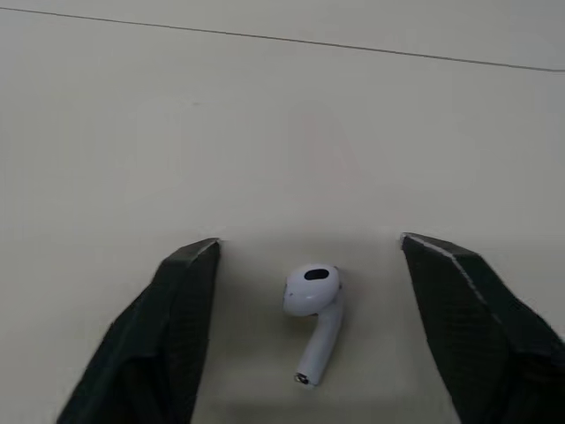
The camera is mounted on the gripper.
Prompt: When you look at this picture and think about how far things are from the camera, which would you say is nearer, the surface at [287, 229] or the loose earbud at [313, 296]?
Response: The loose earbud at [313, 296].

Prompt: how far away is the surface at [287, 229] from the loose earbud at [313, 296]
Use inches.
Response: 1.1 inches.

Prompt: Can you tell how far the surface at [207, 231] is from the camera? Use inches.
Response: 4.2 inches.

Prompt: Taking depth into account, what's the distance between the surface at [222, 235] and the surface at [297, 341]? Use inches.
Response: 1.5 inches.

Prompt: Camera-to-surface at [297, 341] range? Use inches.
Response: 3.7 inches.

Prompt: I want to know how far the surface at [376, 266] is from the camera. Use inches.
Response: 4.2 inches.

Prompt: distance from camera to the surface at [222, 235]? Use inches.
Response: 4.2 inches.

